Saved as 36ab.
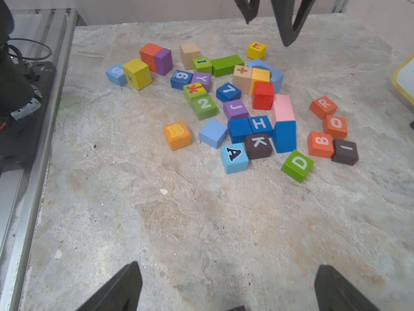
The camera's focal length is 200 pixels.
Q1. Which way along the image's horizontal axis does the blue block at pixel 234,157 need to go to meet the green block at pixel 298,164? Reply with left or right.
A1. right

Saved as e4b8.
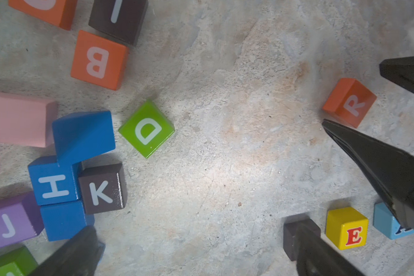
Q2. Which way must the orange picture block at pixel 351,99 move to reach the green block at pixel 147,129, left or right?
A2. left

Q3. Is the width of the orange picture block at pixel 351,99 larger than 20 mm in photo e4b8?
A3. Yep

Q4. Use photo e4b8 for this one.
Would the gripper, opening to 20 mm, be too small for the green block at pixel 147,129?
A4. Yep

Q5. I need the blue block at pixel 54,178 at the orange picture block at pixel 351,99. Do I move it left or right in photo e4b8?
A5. right

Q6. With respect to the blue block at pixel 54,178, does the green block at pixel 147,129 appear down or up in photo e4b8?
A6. up

